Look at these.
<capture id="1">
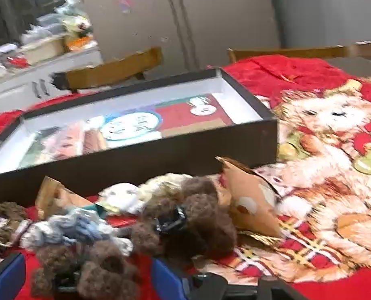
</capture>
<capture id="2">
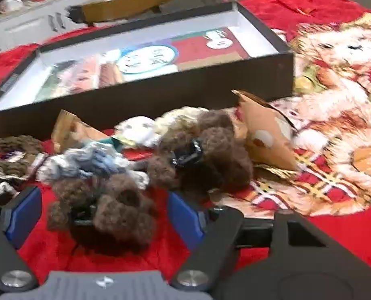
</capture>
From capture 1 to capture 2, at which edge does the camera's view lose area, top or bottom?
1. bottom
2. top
2. top

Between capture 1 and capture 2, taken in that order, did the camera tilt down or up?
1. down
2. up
1. down

